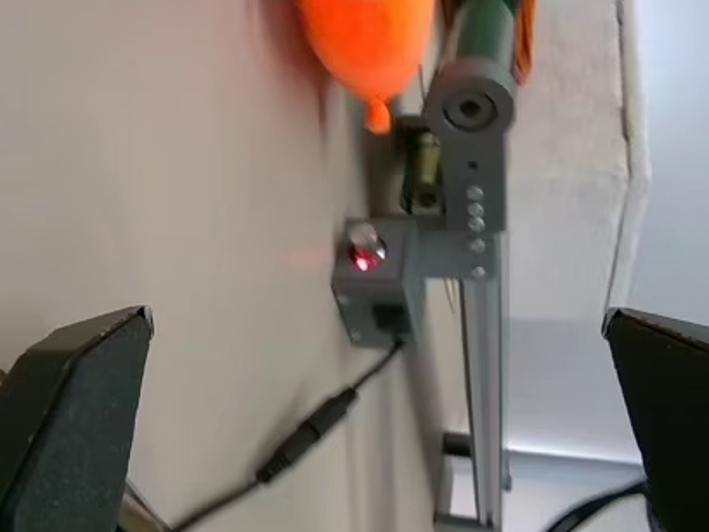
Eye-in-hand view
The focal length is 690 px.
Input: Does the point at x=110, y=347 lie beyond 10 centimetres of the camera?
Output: No.
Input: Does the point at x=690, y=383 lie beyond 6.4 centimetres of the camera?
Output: Yes.
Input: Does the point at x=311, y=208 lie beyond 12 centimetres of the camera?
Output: Yes.
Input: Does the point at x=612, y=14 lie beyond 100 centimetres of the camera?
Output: No.
